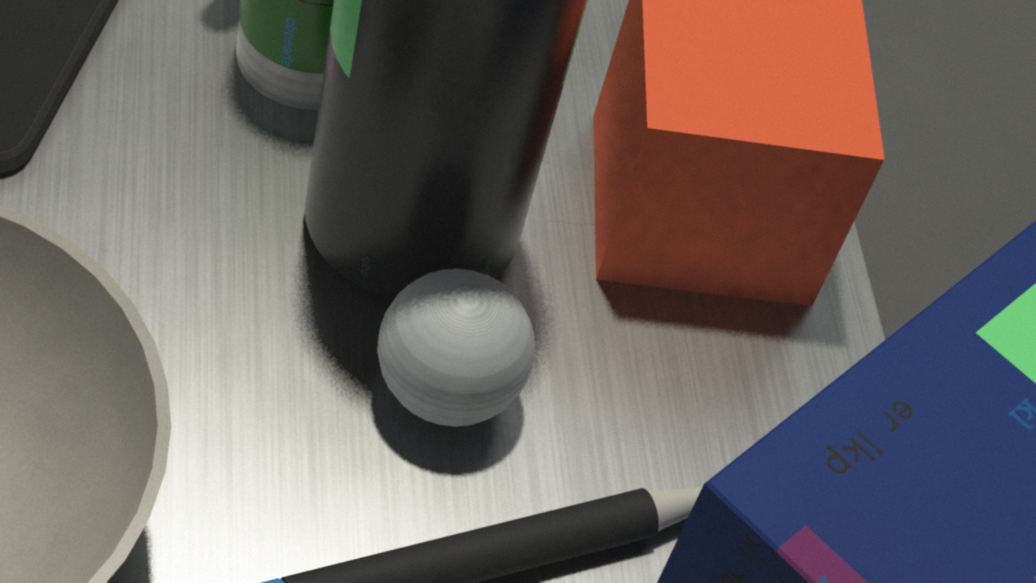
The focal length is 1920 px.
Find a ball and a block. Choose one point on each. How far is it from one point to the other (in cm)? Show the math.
Ball: at (456, 347), depth ≈ 46.7 cm
Block: at (733, 145), depth ≈ 49.1 cm
Offset across the image ≈ 8.7 cm
Depth offset = 49.1 − 46.7 = 2.4 cm
Distance = √(offset across the image² + depth offset²) = √(8.7² + 2.4²) = 9.0 cm
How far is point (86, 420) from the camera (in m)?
0.454
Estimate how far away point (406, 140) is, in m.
0.463
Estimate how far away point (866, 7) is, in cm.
63.0
